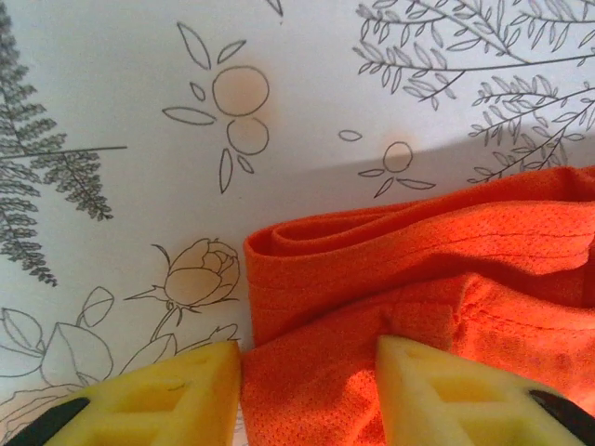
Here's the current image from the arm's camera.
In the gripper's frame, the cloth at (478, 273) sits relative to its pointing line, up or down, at 0.019 m up.
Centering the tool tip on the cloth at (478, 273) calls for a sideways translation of 0.045 m to the right.
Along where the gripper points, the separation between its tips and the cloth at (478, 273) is 0.010 m.
